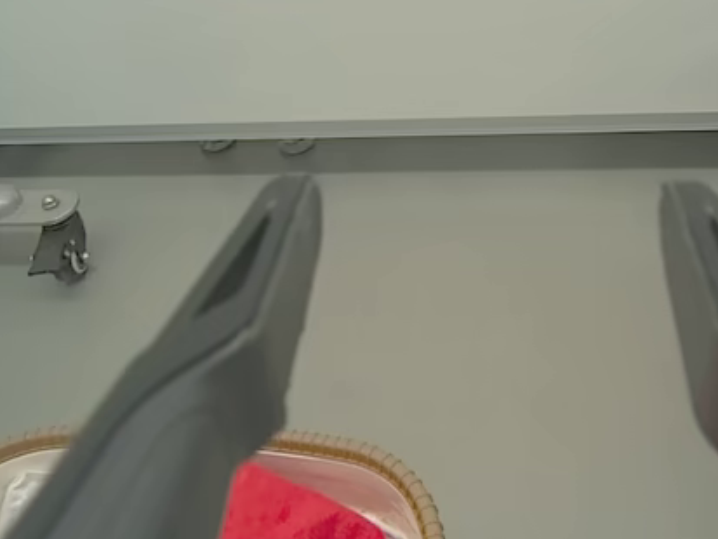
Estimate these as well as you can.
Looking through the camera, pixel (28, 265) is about 34.5in away.
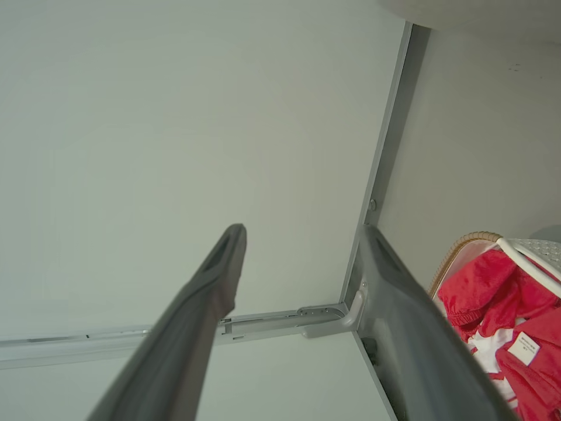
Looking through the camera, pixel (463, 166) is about 22.1in away.
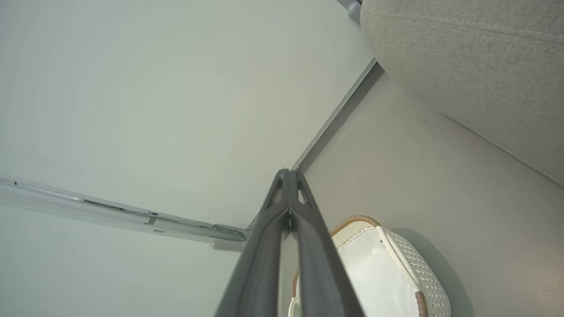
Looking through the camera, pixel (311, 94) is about 27.7in away.
